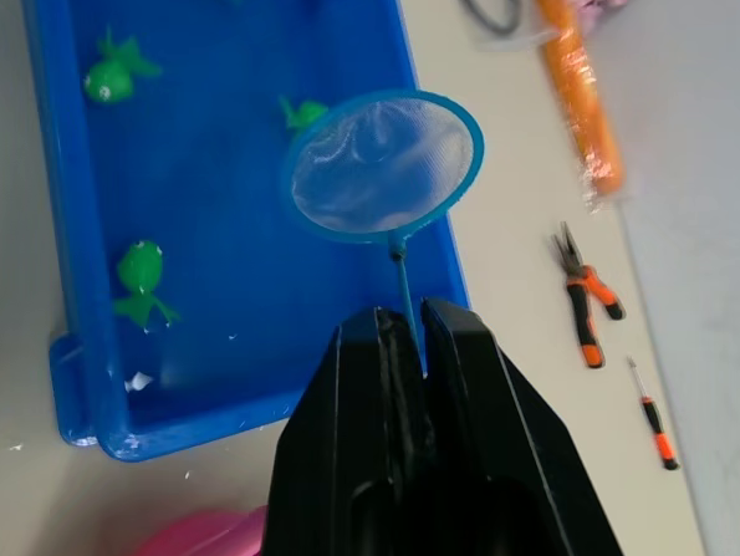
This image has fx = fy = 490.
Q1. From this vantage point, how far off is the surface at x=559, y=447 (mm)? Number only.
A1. 62

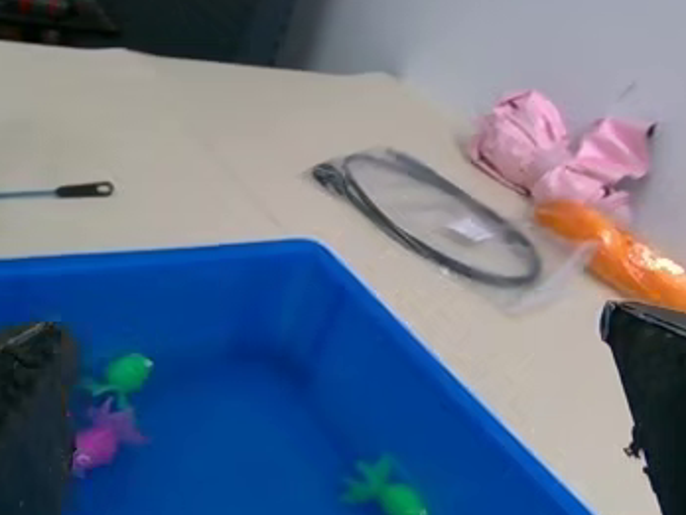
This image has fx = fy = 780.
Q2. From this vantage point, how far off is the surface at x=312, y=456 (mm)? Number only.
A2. 357

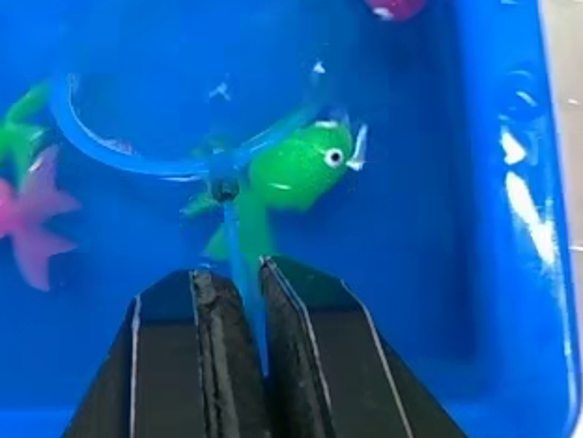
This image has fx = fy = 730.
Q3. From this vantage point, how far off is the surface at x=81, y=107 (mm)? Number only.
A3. 179

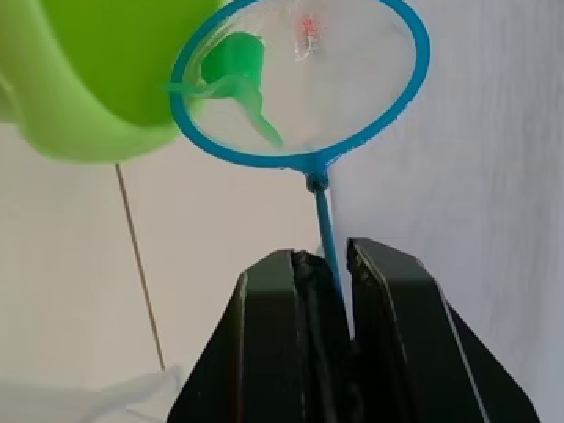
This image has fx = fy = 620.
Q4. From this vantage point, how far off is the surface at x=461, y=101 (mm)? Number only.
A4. 652

